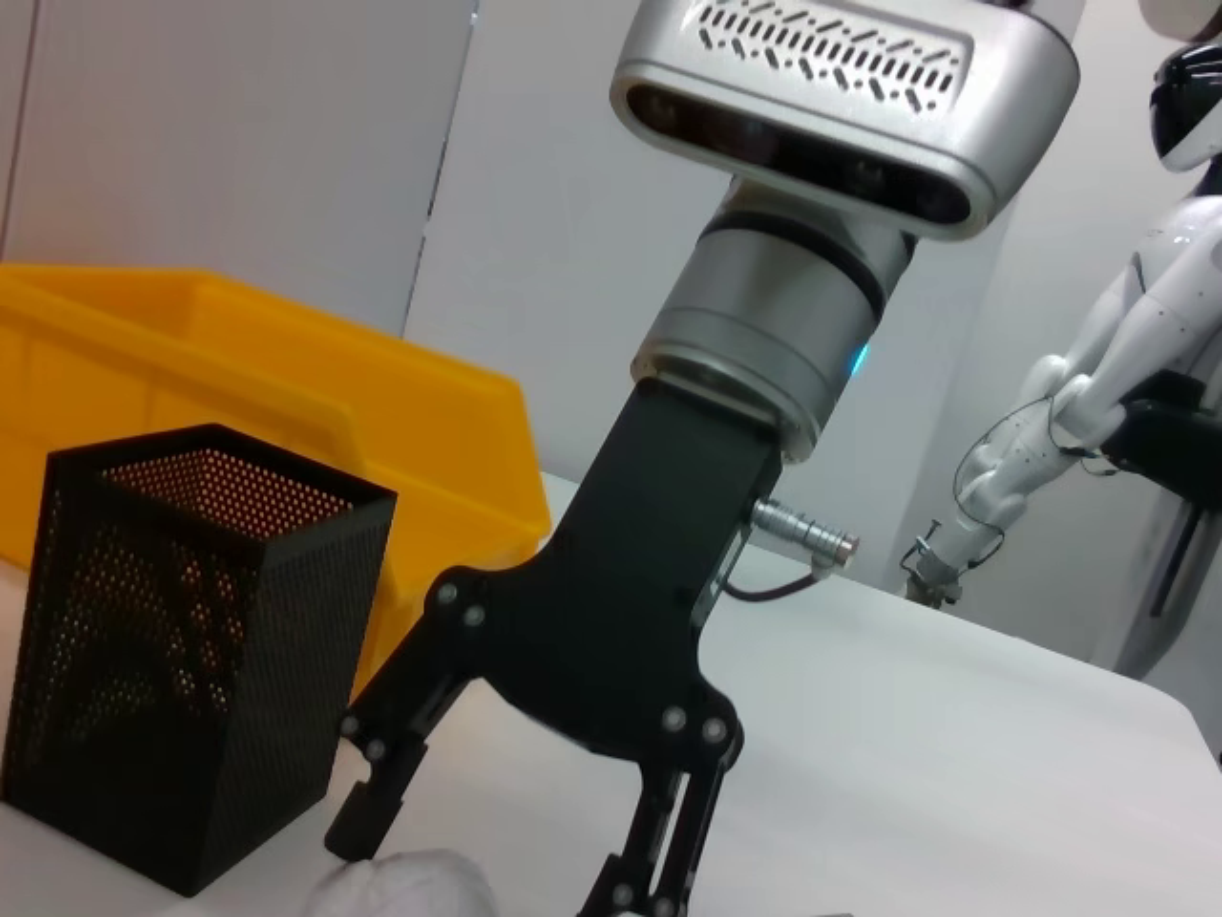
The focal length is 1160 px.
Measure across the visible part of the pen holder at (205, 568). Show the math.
True span ≈ 13.3 cm
Opposite edges: (129, 867), (234, 432)
Span in the image = sqrt((234 - 129)^2 + (867 - 432)^2) = 447 px
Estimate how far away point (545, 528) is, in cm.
52.6
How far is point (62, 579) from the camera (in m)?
0.321
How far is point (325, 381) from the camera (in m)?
0.553
